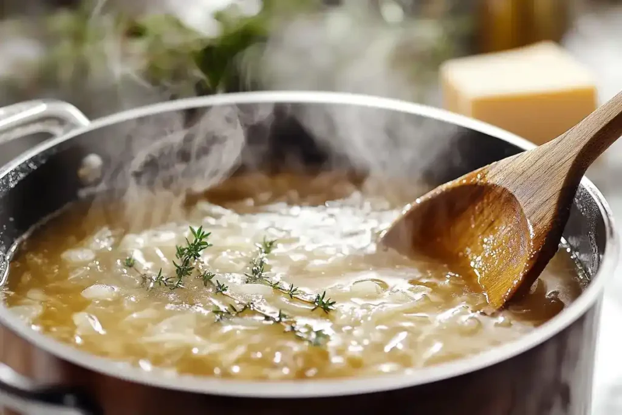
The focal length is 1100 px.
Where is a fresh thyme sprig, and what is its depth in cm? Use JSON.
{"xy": [220, 288], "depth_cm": 43.1}
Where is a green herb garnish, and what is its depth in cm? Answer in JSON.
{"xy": [277, 285], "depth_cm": 43.4}
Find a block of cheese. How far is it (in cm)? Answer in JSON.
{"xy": [521, 90], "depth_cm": 63.0}
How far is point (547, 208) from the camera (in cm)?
42.0
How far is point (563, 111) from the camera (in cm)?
62.7
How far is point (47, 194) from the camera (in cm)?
50.8
